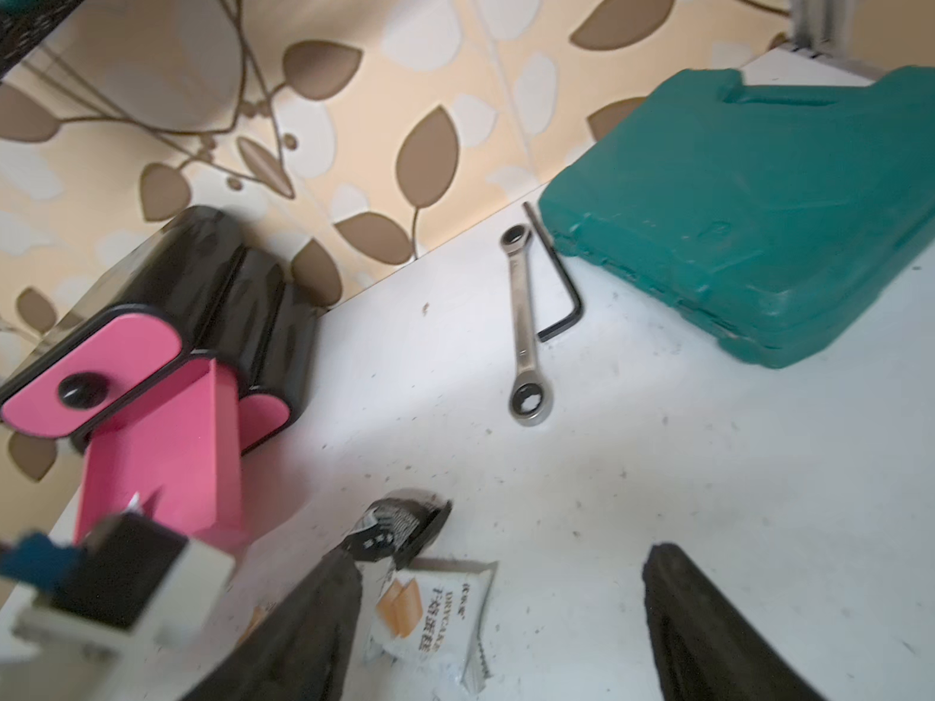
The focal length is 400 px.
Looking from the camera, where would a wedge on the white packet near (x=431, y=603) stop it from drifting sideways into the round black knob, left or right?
left
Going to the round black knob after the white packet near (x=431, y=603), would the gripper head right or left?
left
